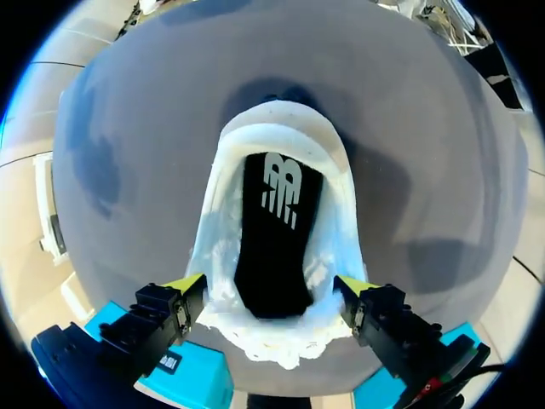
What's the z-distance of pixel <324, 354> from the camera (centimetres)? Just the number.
24.8
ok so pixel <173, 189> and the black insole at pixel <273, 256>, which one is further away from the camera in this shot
pixel <173, 189>
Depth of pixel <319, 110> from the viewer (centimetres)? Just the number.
15.2
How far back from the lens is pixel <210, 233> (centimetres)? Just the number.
10.9
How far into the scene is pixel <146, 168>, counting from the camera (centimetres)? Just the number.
18.8
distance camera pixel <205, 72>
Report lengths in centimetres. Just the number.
15.0
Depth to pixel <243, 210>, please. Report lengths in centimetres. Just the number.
14.3
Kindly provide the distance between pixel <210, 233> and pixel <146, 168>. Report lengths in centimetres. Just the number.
16.1
